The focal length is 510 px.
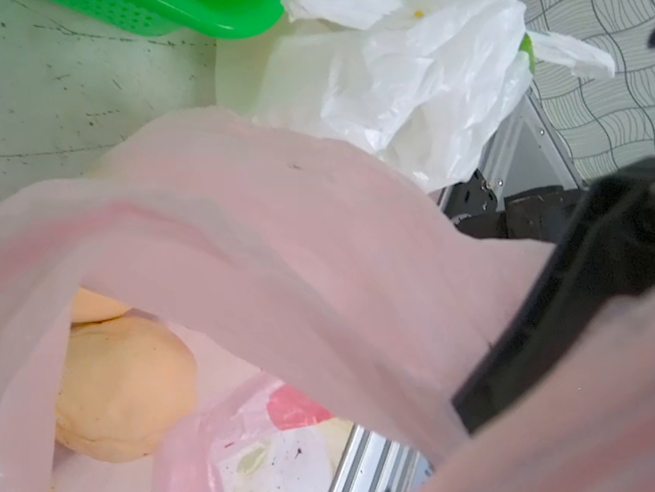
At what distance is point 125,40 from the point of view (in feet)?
1.110

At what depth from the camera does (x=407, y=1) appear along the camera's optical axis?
0.304 m

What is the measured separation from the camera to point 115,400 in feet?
0.801

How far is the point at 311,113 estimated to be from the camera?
30.7cm

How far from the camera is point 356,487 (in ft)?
1.445

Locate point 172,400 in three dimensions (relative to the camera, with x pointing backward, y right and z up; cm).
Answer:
(-26.2, -8.0, -7.4)

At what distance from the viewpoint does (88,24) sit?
322 mm

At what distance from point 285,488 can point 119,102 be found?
0.942ft

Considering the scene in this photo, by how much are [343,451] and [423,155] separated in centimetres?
24.2

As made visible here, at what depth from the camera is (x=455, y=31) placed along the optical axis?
0.305 m

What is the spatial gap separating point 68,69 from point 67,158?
0.052 m

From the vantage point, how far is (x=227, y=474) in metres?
0.357

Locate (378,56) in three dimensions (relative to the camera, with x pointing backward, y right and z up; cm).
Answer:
(-29.7, 2.9, 10.1)

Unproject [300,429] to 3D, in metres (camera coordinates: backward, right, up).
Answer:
(-0.405, -0.022, -0.136)

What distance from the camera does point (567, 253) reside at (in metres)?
0.113

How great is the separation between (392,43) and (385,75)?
0.017m
